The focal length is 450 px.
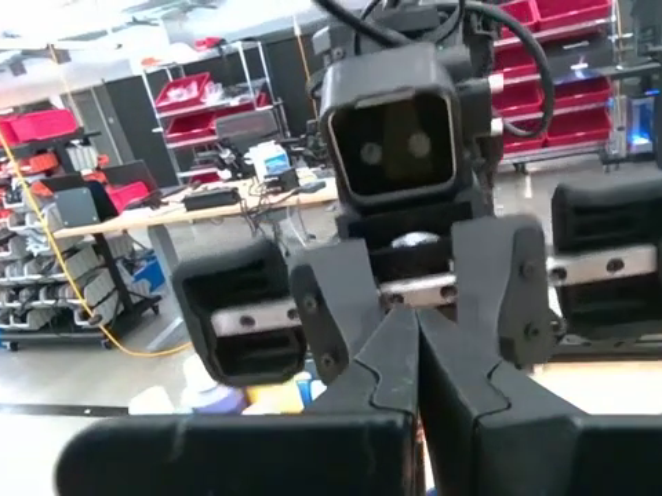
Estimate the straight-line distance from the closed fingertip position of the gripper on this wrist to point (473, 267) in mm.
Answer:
45

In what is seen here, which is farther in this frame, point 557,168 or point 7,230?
point 557,168

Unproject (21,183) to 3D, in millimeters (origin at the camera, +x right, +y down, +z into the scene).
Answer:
(-1545, -321, 2386)

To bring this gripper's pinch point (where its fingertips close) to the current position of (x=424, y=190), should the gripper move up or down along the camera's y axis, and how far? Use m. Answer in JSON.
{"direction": "up", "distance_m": 0.042}

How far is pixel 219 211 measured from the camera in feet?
6.861

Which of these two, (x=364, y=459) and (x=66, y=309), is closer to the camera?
(x=364, y=459)

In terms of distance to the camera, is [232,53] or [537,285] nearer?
[537,285]

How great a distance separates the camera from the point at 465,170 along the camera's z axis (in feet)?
0.541

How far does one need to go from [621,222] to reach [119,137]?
224.04 inches

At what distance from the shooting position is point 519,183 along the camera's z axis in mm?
3846

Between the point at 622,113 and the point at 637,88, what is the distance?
0.202 meters

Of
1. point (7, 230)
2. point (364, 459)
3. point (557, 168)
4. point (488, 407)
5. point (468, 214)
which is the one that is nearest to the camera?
point (364, 459)

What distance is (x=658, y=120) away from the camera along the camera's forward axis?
3.103 metres

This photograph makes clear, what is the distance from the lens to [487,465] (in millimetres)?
54

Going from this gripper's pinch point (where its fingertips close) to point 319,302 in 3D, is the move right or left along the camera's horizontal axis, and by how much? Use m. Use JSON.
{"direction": "left", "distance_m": 0.025}

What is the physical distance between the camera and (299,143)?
92.97 inches

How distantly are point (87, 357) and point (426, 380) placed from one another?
3.119 m

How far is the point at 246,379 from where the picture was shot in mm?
192

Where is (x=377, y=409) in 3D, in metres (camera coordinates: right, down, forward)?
(0.006, 0.022, 0.060)

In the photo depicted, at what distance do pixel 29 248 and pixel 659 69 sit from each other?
422.4cm

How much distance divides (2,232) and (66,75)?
294.1cm

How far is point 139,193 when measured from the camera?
8.470 feet

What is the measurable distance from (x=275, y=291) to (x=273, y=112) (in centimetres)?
334.1

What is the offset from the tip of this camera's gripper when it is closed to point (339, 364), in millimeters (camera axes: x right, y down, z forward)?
(-17, 21, 50)

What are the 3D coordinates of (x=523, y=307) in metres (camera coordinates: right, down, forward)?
(0.065, 0.020, 0.145)

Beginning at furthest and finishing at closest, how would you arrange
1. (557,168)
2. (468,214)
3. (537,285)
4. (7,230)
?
(557,168) → (7,230) → (468,214) → (537,285)

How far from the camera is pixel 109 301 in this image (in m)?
2.843
